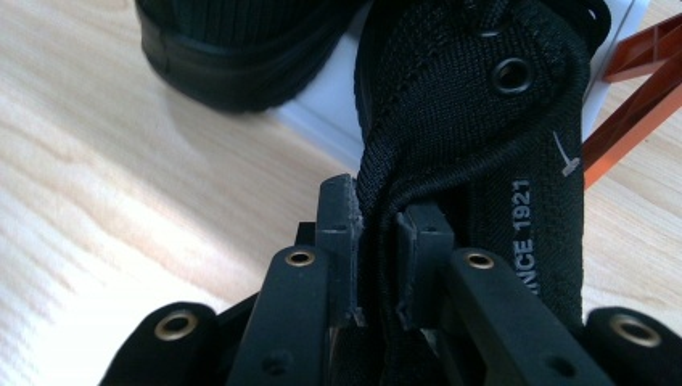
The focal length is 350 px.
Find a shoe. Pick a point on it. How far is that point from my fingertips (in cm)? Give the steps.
Where the fingertips would meet: pixel (368, 213), depth ≈ 11.2 cm
Shoe: pixel (237, 52), depth ≈ 14.6 cm
Forward = object depth − fingertip depth = 14.6 − 11.2 = 3.4 cm
Right of the fingertips ≈ -5.2 cm
Down from the fingertips ≈ -6.6 cm
Total distance = √(forward² + right² + down²) = √(3.4² + (-5.2)² + (-6.6)²) = 9.1 cm
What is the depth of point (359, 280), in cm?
9.3
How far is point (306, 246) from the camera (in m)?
0.076
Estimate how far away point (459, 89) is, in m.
0.089
